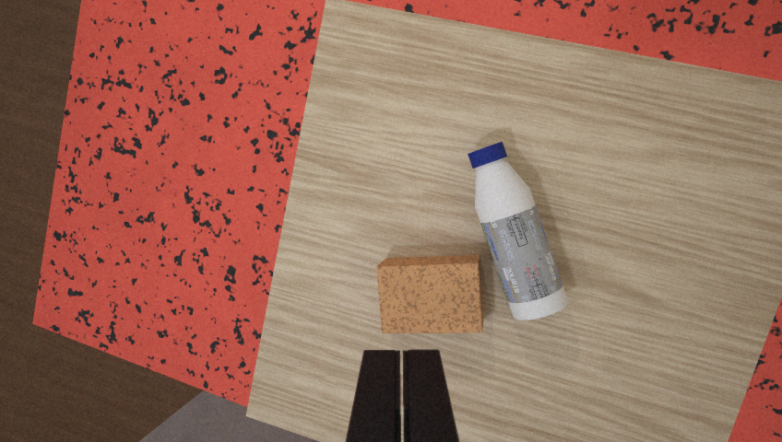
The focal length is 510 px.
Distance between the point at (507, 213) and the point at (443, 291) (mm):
86
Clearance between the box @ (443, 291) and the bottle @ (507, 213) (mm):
11
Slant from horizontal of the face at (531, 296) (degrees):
7
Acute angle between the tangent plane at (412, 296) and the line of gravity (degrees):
90
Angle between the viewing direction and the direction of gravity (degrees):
14
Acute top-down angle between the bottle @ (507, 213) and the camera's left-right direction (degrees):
70
